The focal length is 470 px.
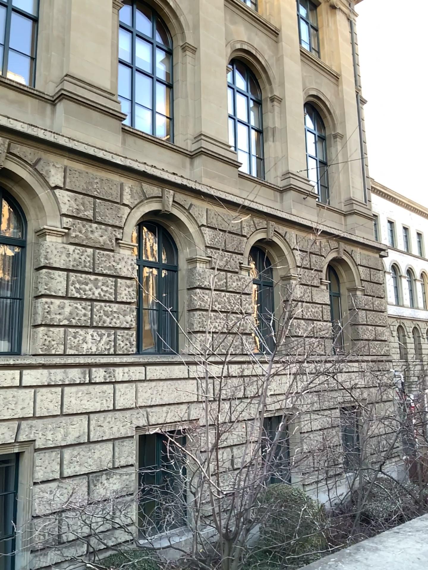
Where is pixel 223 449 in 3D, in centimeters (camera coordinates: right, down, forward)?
(4, 72, 200)

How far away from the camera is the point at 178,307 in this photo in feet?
7.07

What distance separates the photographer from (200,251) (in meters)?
2.15

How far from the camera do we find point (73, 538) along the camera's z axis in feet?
7.52

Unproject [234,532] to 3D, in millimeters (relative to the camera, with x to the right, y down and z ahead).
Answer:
(88, 1060, 1978)

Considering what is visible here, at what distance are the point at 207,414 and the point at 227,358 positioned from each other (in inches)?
20.7

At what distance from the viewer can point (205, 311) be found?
2146 millimetres

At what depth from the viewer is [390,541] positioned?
1.99m

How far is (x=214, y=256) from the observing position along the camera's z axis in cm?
216

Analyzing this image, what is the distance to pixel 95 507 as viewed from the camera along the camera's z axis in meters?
2.35

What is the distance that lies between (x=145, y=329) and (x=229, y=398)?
68 cm

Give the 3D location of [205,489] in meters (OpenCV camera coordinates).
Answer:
(-0.03, 0.91, 2.04)

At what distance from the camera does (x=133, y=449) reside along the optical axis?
2.51 m

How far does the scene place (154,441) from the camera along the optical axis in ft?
8.24
